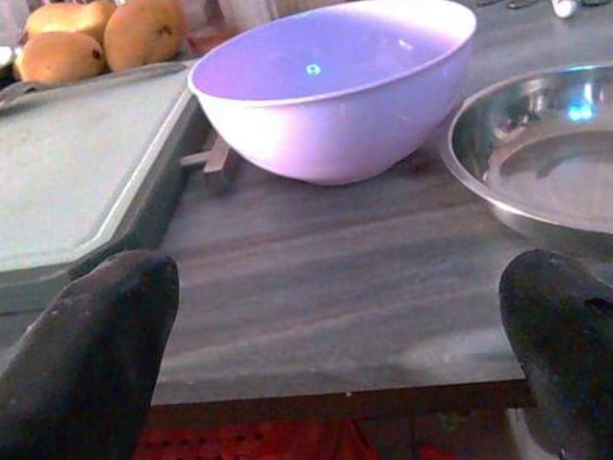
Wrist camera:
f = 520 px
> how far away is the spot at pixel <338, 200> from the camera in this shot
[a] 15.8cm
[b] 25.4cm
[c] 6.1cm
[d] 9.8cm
[b]
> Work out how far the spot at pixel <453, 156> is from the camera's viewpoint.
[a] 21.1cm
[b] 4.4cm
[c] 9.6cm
[a]
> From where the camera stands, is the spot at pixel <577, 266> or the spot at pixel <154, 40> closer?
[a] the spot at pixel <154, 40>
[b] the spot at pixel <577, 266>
[b]
